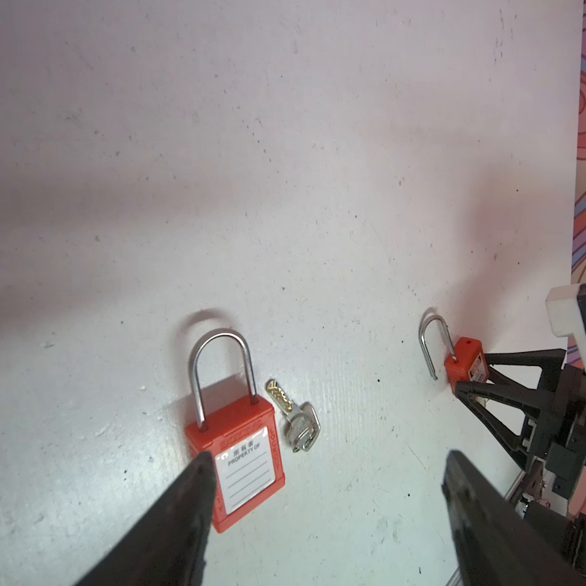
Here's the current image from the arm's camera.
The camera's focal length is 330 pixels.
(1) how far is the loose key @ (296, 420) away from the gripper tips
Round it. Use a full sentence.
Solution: The distance separating the loose key @ (296, 420) from the fingertips is 11 cm.
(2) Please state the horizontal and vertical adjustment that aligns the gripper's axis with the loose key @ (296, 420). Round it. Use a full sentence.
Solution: The sideways and vertical offset from the gripper's axis to the loose key @ (296, 420) is 2 cm to the left and 7 cm down.
